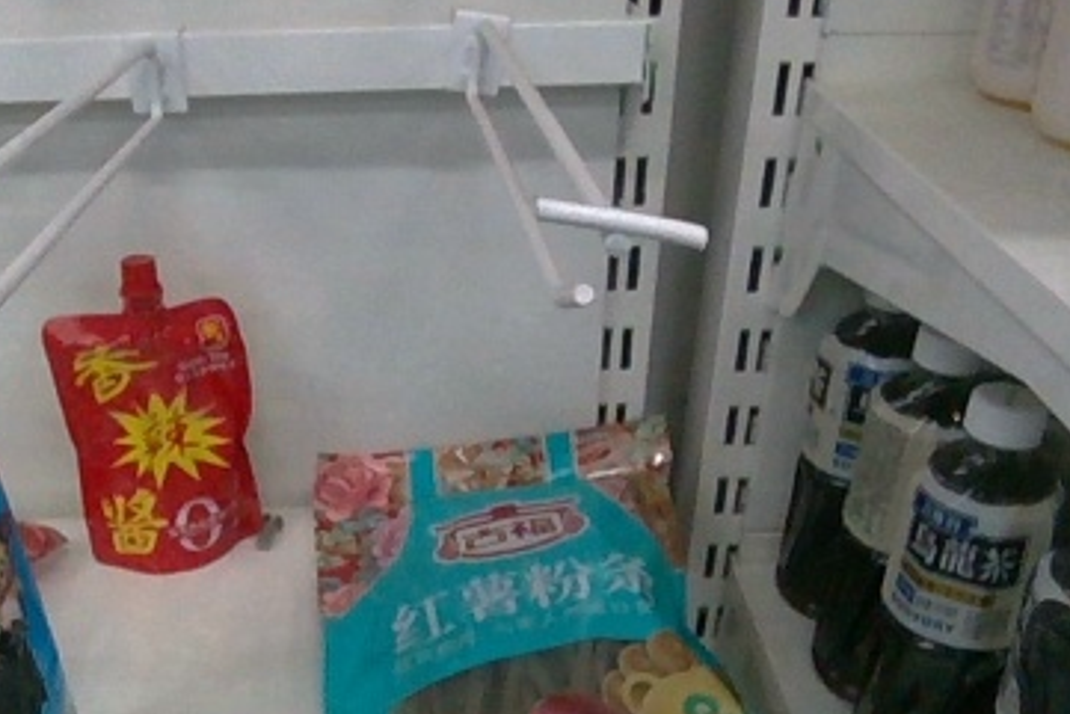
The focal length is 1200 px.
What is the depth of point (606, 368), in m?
0.685
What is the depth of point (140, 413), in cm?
61.0
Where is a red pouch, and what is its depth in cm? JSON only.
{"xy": [146, 377], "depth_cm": 60.3}
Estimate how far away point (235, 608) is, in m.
0.623
